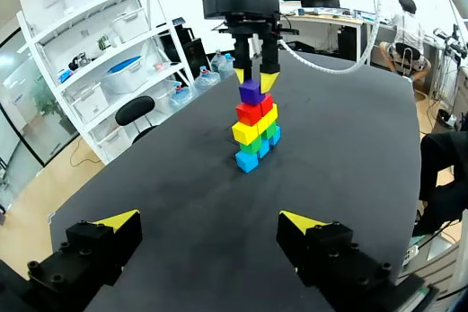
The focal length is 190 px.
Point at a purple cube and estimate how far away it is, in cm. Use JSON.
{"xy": [250, 91], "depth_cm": 27.7}
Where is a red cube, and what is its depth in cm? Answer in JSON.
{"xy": [248, 113], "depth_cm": 29.2}
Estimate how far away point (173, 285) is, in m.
0.226
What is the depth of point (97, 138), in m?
1.570
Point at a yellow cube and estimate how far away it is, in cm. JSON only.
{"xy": [244, 133], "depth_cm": 30.4}
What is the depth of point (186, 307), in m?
0.196
